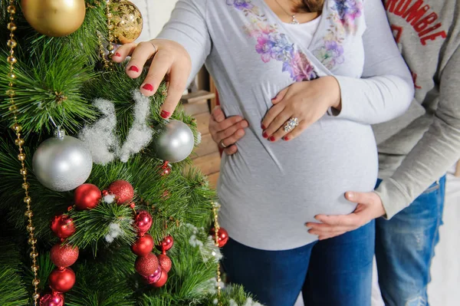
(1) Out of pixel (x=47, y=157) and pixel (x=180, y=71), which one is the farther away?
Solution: Pixel (x=180, y=71).
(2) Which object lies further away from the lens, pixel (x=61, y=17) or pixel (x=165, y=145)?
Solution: Pixel (x=165, y=145).
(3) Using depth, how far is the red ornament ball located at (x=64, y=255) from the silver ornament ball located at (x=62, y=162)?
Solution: 5.9 in.
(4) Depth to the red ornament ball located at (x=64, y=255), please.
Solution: 30.2 in.
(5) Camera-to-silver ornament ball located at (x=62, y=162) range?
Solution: 27.8 in.
